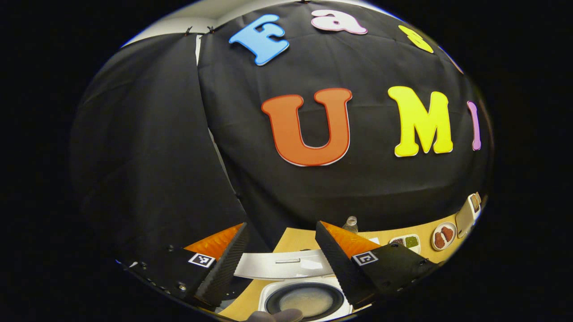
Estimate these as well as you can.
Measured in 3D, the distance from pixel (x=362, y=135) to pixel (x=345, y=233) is 40 cm.
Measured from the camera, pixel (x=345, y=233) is 11 cm away.
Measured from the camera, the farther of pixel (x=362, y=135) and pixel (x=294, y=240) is pixel (x=294, y=240).
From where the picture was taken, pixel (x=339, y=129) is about 43 cm away.
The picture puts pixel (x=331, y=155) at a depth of 46 cm.
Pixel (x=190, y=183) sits 46 cm from the camera.
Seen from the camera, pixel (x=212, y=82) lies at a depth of 46 cm.
